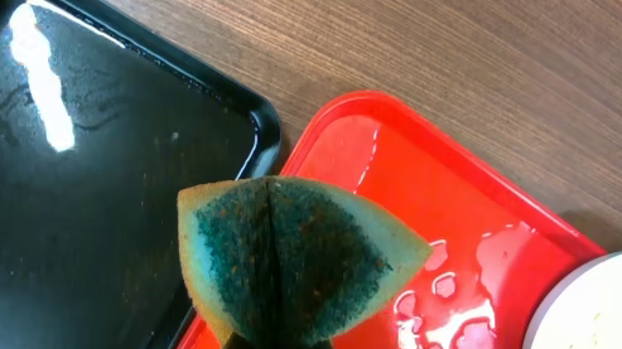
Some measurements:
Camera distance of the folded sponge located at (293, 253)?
About 82 mm

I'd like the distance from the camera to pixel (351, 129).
About 293 mm

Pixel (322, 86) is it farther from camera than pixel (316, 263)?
Yes

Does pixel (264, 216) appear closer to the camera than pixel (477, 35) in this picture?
Yes

